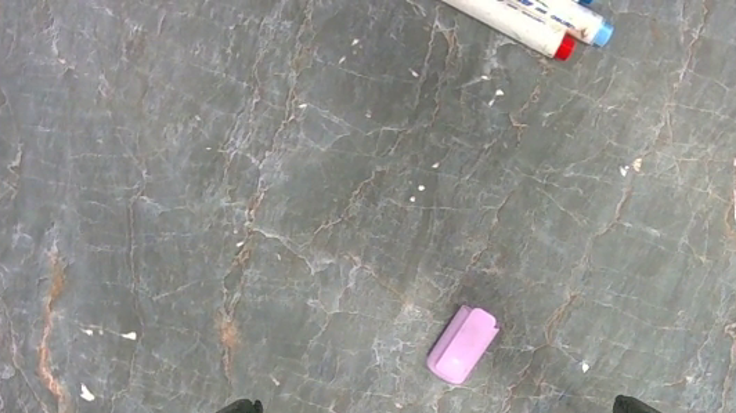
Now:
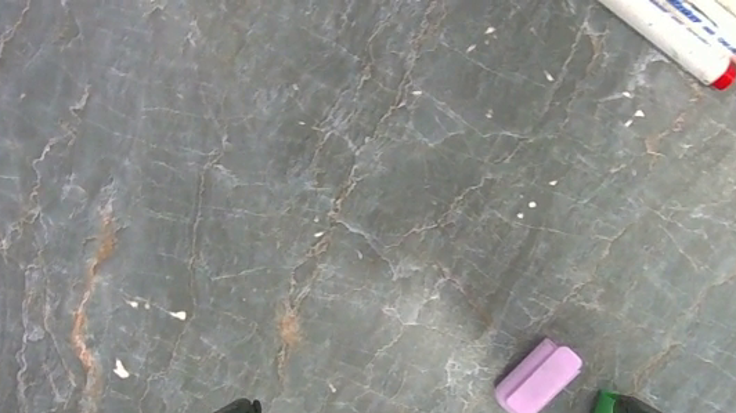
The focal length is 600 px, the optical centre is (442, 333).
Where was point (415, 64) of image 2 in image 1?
[297, 81]
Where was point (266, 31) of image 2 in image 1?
[164, 73]
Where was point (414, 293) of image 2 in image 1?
[332, 283]
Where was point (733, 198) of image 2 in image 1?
[598, 153]
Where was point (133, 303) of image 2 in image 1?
[88, 331]
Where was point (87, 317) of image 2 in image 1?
[50, 349]
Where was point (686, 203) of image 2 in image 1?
[557, 165]
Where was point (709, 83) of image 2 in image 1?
[552, 56]
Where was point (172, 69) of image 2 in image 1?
[90, 119]
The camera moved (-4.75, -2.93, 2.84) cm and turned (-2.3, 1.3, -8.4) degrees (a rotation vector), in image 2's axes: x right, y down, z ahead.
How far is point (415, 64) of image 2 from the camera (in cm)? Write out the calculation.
Match in image 1: (297, 81)
Lens distortion: small
Corrected for the turn = (297, 81) rotated by (2.3, -1.3, 8.4) degrees = (321, 31)
Shift in x = 321 - 415 = -94 px
Pixels from centre = 321 - 442 = -121 px
Depth = (focal length * move right - pixels from centre * move ahead) / shift = (600 * (-4.75) - (-121) * 2.84) / (-94) = (-2850 - (-343.64)) / (-94) = -2506.36 / (-94) = 26.7 cm
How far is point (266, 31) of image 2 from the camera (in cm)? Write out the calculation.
Match in image 1: (164, 73)
Lens distortion: small
Corrected for the turn = (164, 73) rotated by (2.3, -1.3, 8.4) degrees = (186, 1)
Shift in x = 186 - 266 = -80 px
Pixels from centre = 186 - 442 = -256 px
Depth = (focal length * move right - pixels from centre * move ahead) / shift = (600 * (-4.75) - (-256) * 2.84) / (-80) = (-2850 - (-727.04)) / (-80) = -2122.96 / (-80) = 26.5 cm
